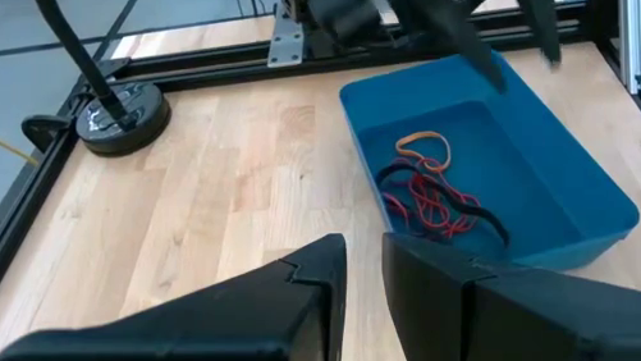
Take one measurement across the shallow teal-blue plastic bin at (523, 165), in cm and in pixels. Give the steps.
True size ≈ 26.0 cm
Opposite edges: (393, 73), (569, 267)
Apparent size = √((569 − 393)² + (267 − 73)²) = 262 px
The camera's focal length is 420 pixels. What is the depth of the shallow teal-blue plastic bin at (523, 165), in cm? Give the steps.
Distance from the camera = focal length × true size ÷ apparent size = 420 × 26.0 ÷ 262 = 41.7 cm
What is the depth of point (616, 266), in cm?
35.4
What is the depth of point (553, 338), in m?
0.044
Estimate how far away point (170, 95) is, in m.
0.614
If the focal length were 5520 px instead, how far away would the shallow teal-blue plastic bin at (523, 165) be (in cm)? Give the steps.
Distance from the camera = focal length × true size ÷ apparent size = 5520 × 26.0 ÷ 262 = 547.8 cm
